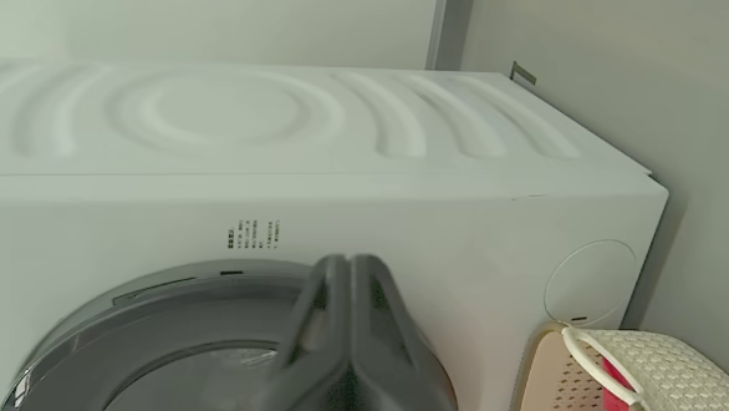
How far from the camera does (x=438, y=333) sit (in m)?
0.617

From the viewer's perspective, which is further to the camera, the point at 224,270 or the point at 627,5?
the point at 627,5

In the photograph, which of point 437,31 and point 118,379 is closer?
point 118,379

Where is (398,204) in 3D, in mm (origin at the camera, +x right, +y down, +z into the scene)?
(29, 0, 559)

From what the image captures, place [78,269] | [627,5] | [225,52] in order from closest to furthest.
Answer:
[78,269] < [627,5] < [225,52]

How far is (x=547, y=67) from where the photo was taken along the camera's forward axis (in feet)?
3.099

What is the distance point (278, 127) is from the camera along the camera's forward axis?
2.234 ft

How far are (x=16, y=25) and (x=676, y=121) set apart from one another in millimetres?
990

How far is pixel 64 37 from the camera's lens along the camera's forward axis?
1024 mm

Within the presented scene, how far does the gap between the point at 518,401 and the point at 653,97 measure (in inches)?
14.70

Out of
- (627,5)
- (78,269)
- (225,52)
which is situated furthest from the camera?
(225,52)

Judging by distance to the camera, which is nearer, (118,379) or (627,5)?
(118,379)

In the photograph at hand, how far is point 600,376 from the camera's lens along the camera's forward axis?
1.773 ft

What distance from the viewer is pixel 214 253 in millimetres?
540

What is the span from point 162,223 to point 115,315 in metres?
0.092

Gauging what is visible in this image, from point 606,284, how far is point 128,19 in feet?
2.797

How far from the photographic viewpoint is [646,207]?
2.034 feet

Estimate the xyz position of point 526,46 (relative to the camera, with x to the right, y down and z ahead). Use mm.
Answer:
(253, -249, 1011)

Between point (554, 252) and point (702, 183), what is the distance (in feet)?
0.550

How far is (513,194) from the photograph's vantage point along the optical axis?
1.920 ft

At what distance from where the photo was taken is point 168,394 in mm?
611

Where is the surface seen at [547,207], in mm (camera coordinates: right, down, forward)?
(172, 3, 591)

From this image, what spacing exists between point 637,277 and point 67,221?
55.9 centimetres
